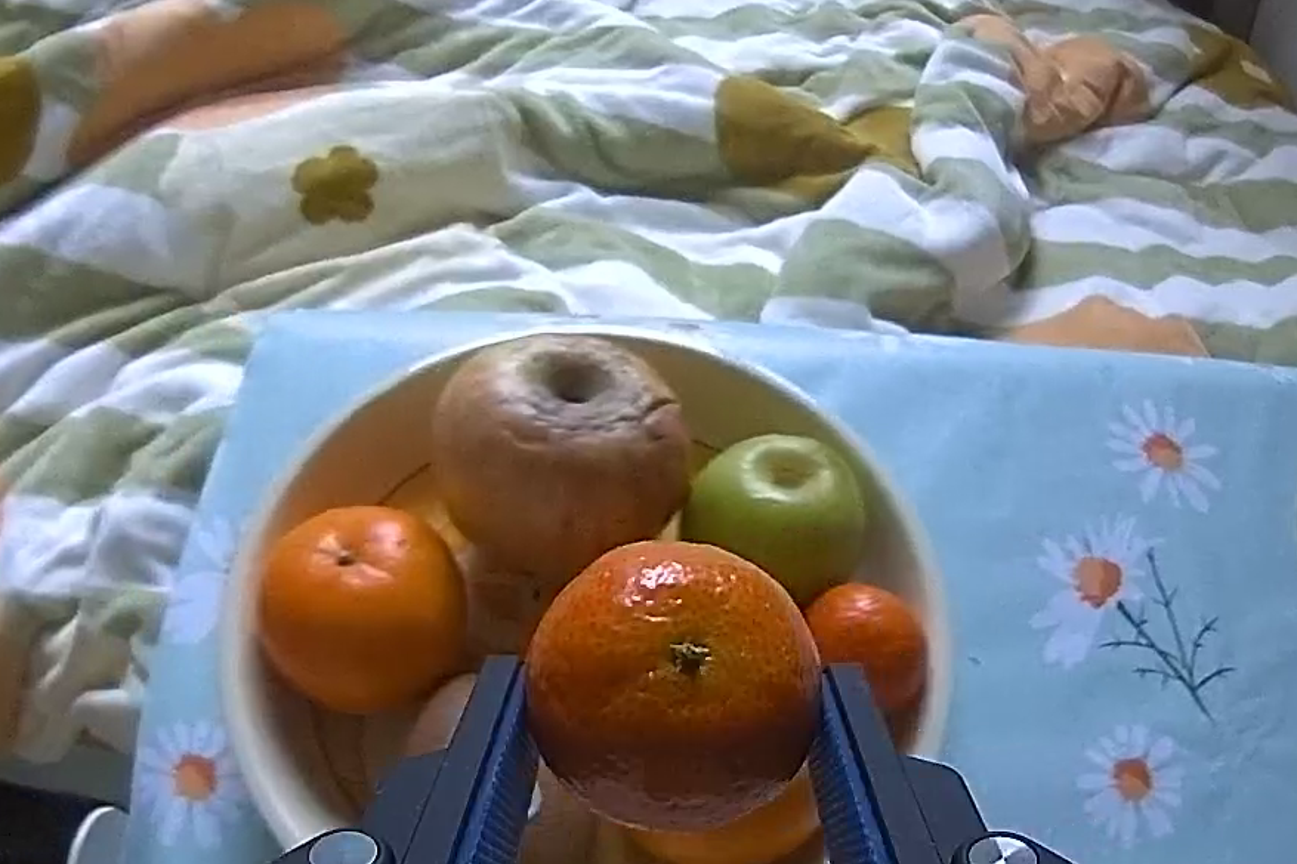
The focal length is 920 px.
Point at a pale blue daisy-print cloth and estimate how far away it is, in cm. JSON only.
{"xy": [1126, 583], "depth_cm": 28.9}
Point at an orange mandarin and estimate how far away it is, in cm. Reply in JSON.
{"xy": [673, 682], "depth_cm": 9.8}
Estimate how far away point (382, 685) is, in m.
0.21
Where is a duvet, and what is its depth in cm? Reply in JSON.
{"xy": [385, 170], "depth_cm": 62.6}
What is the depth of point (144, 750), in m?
0.22
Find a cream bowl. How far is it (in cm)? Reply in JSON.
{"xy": [873, 494], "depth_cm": 26.4}
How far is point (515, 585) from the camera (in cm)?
26.7
